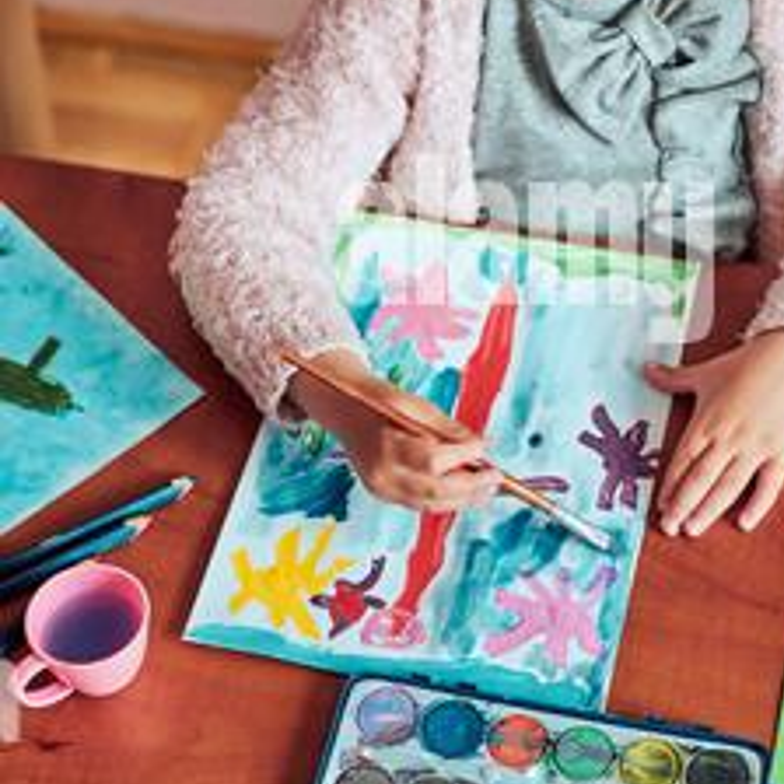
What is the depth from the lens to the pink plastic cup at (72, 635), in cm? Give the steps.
Opposite edges: (90, 561), (89, 698)
Real size parallel to the image plane ≈ 6.6 cm
Size in the image = sqrt((90 - 89)^2 + (698 - 561)^2) = 137 px
Focal length ≈ 1800 px
Depth = focal length * real size / size in the image = 1800 * 6.6 / 137 = 86.7 cm
